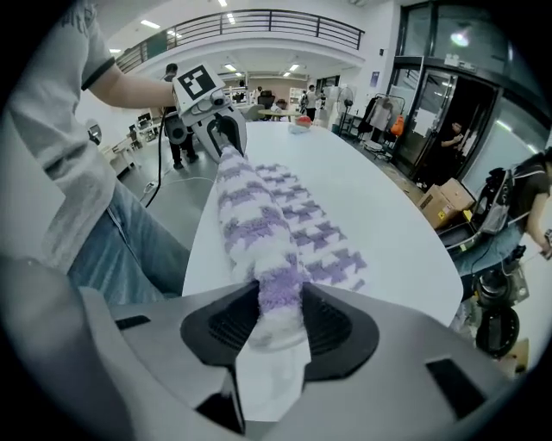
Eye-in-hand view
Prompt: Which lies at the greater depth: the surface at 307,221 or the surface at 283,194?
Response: The surface at 283,194.

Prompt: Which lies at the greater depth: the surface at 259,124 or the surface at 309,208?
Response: The surface at 259,124.

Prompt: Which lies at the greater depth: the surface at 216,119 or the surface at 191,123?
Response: The surface at 216,119.

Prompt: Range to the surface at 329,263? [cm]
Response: 18.6 cm.

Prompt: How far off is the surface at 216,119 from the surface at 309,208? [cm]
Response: 26.7 cm.

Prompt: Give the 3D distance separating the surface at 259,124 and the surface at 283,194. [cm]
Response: 81.3 cm.

